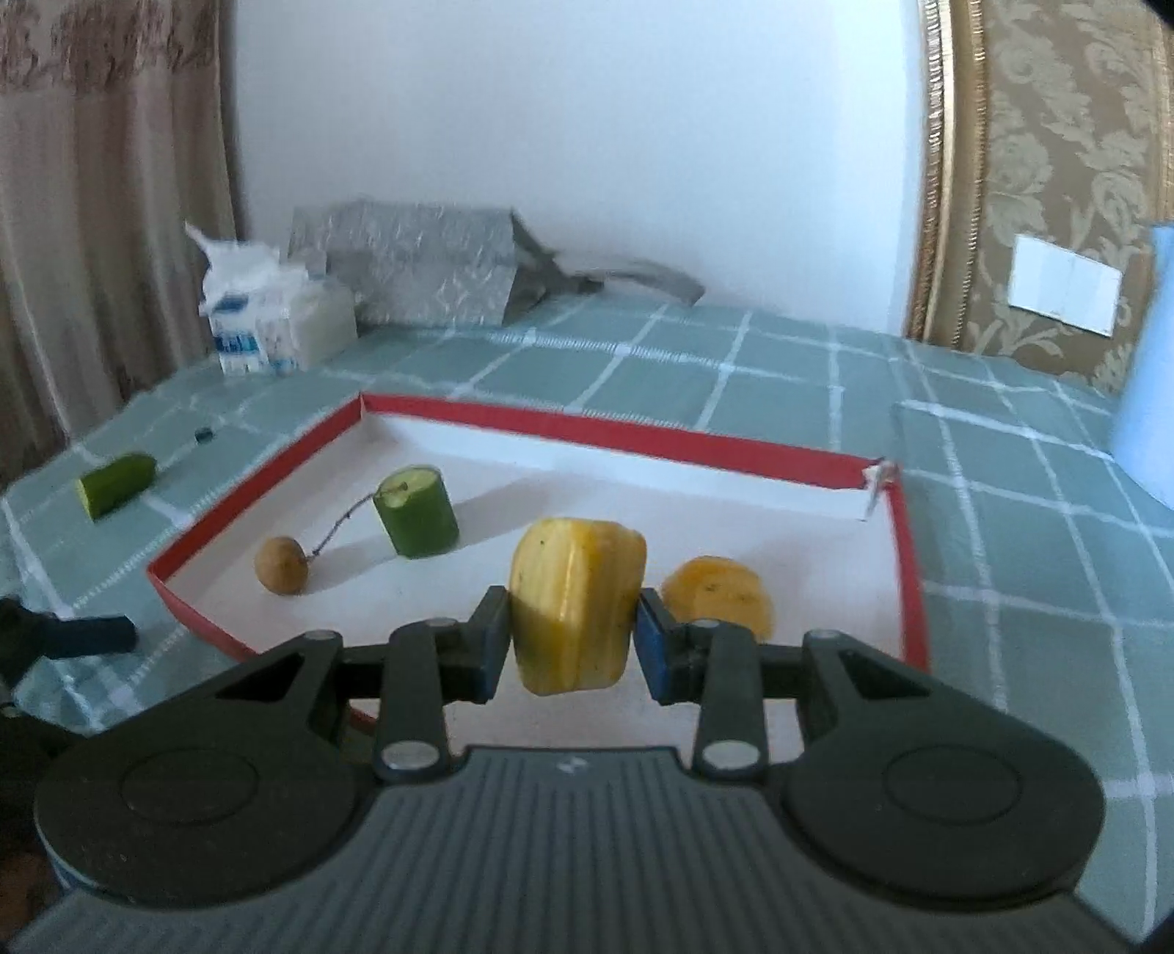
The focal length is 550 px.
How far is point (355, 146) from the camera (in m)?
0.81
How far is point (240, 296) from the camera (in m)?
0.45
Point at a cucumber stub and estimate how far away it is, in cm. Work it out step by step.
Position in the image: (413, 508)
Edge pixels: (400, 469), (430, 555)
Size in the image = sqrt((430 - 400)**2 + (555 - 469)**2) = 91 px
Actual size ~ 4.3 cm
Distance from the camera = focal length * actual size / size in the image = 550 * 4.3 / 91 = 26.0 cm
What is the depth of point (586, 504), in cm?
28.5
